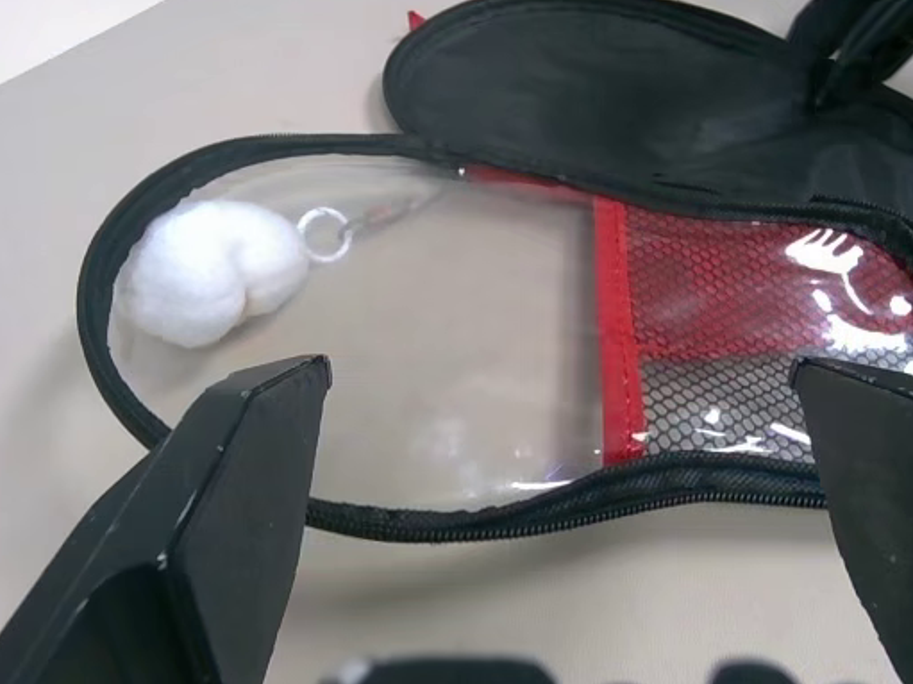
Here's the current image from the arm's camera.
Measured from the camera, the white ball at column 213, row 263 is 19.7 centimetres away.
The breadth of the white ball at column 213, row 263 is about 3.7 centimetres.
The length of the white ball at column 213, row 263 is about 5.4 centimetres.
